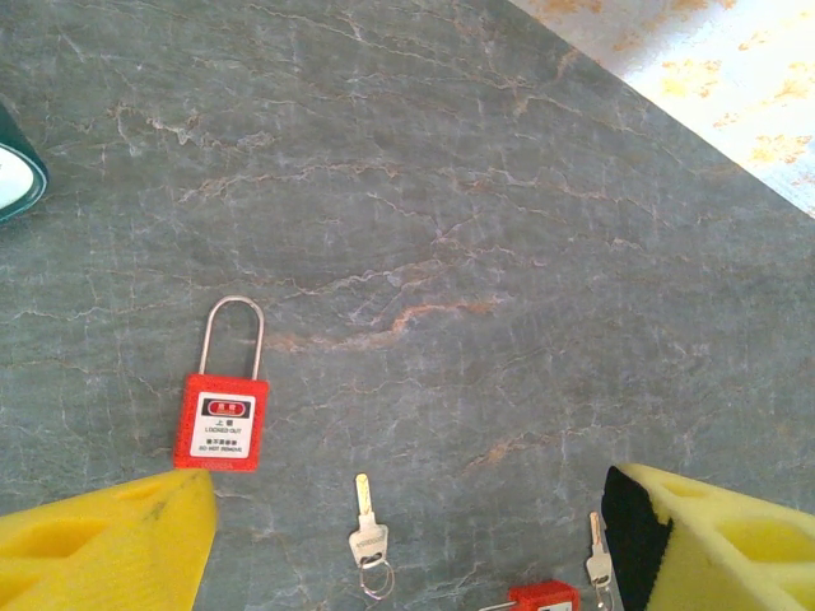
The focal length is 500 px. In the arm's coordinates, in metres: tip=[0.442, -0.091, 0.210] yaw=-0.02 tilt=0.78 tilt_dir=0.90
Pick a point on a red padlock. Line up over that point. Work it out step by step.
Red padlock: pixel (222, 407)
Where the gripper would land: (227, 424)
Offset right in the picture ≈ -0.003 m
Offset up in the picture ≈ 0.008 m
Picture right, in the arm's axes = (cos(yaw), sin(yaw)) = (cos(-0.02), sin(-0.02)) = (1.000, -0.020)
Picture up, in the arm's axes = (-sin(yaw), cos(yaw)) = (0.020, 1.000)
Move = offset right * picture right + offset up * picture up = -0.003 * (1.000, -0.020) + 0.008 * (0.020, 1.000) = (-0.003, 0.008) m
New position = tip + move = (0.442, -0.091) + (-0.003, 0.008) = (0.439, -0.083) m
Length of the move = sqrt((-0.003)^2 + 0.008^2) = 0.009 m
Lined up to begin with (within 0.02 m)? 0.009 < 0.02, so yes
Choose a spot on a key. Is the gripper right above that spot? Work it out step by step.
Key: pixel (599, 565)
Where the gripper would land: (227, 424)
Offset right in the picture ≈ 0.272 m
Offset up in the picture ≈ -0.119 m
Picture right, in the arm's axes = (cos(yaw), sin(yaw)) = (cos(-0.02), sin(-0.02)) = (1.000, -0.020)
Picture up, in the arm's axes = (-sin(yaw), cos(yaw)) = (0.020, 1.000)
Move = offset right * picture right + offset up * picture up = 0.272 * (1.000, -0.020) + (-0.119) * (0.020, 1.000) = (0.270, -0.124) m
New position = tip + move = (0.442, -0.091) + (0.270, -0.124) = (0.712, -0.215) m
Length of the move = sqrt(0.270^2 + (-0.124)^2) = 0.297 m
Lined up (within 0.02 m)? 0.297 >= 0.02, so no
